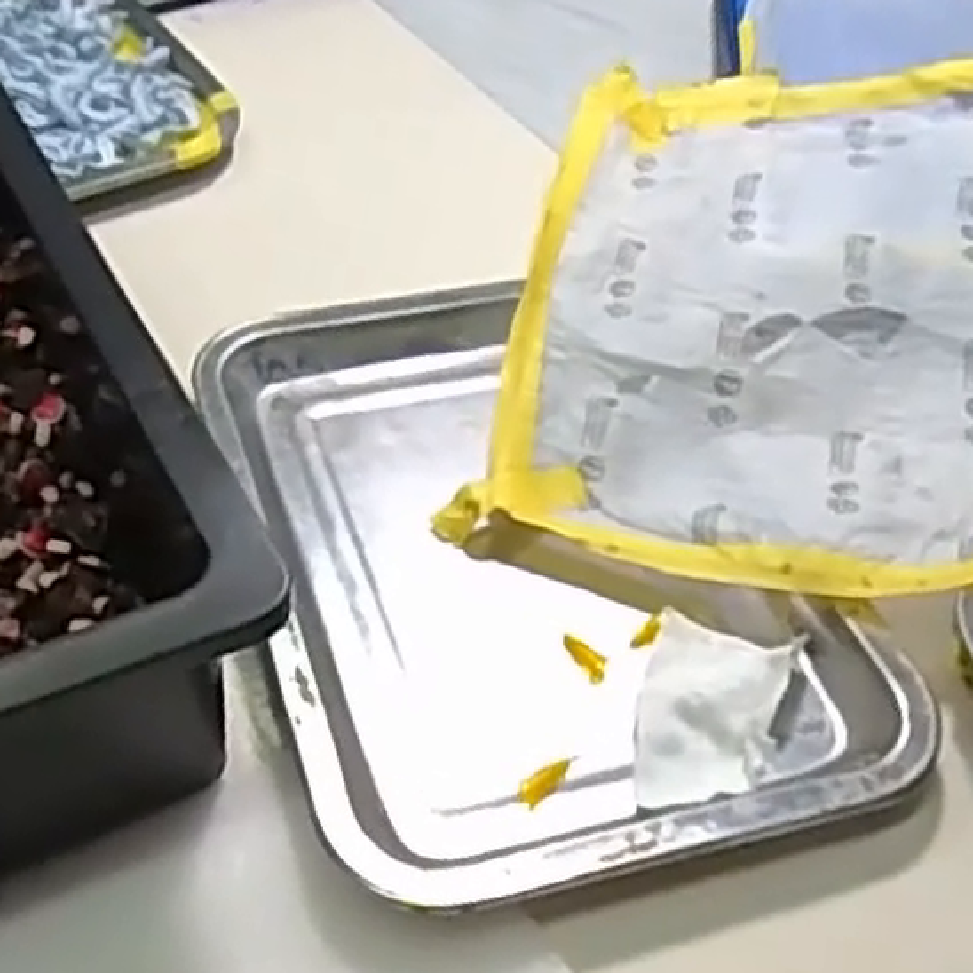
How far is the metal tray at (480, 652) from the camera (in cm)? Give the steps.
Opposite edges: (315, 825), (915, 665)
True size ≈ 20.8 cm
Apparent size = √((915 − 315)² + (825 − 665)²) = 621 px
Focal length ≈ 1340 px
Depth = focal length × true size / apparent size = 1340 × 20.8 / 621 = 44.9 cm
